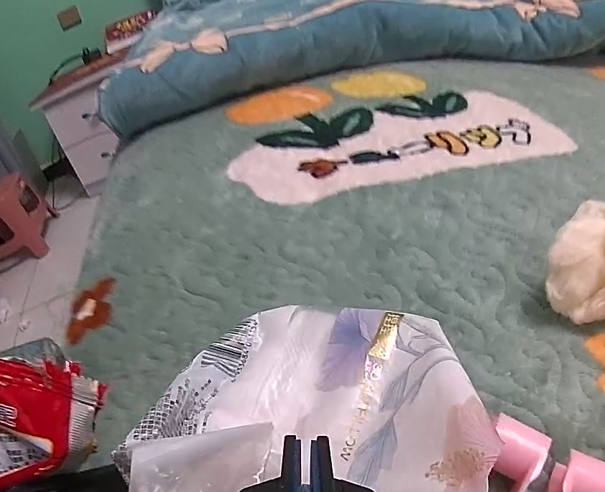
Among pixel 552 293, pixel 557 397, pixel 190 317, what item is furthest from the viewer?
pixel 190 317

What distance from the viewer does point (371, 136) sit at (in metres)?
0.420

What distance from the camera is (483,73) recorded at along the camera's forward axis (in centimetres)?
53.4

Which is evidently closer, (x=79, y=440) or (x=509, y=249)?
(x=79, y=440)

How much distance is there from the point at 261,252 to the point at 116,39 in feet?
5.324

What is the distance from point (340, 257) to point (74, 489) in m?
0.210

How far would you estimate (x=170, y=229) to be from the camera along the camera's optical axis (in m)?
0.356

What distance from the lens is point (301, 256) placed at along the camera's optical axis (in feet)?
0.967

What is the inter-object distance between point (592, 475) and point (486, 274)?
143 mm

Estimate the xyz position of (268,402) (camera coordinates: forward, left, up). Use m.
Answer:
(0.141, 0.011, -0.052)

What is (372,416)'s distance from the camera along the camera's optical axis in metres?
0.129

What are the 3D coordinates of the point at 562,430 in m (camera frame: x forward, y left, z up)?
(0.175, -0.128, -0.083)

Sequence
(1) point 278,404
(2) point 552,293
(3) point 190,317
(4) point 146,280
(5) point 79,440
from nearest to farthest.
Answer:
(5) point 79,440 < (1) point 278,404 < (2) point 552,293 < (3) point 190,317 < (4) point 146,280

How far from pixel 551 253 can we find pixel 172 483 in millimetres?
210

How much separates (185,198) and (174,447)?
0.997 ft

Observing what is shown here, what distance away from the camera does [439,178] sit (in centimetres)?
34.8

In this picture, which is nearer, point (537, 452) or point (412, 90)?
point (537, 452)

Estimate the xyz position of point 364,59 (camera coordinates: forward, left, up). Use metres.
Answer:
(0.573, -0.084, 0.261)

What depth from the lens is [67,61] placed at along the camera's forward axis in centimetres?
145.9

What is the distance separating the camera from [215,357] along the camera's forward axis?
16.2 cm

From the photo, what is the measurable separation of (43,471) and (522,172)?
38.0 cm

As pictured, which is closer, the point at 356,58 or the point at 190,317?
the point at 190,317

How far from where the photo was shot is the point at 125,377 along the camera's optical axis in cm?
24.9
